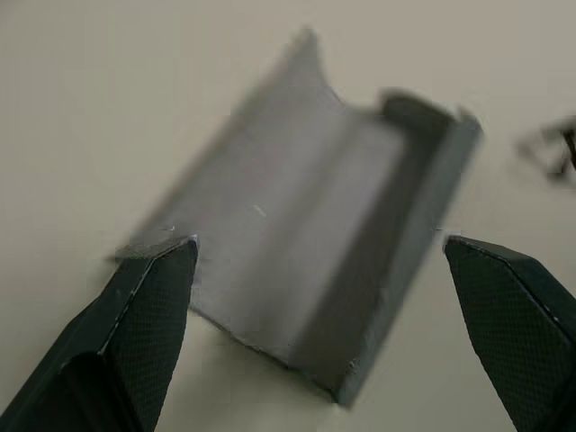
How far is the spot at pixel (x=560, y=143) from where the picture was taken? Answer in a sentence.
The estimated depth of the spot at pixel (x=560, y=143) from the camera is 19.8 centimeters.
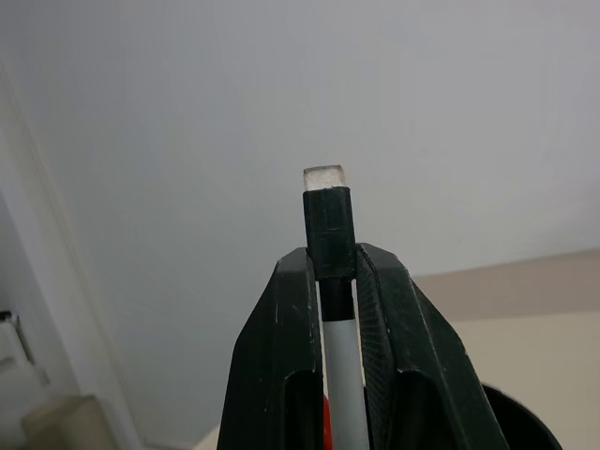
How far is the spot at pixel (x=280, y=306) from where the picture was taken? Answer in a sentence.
The estimated depth of the spot at pixel (x=280, y=306) from the camera is 7.1 centimeters.
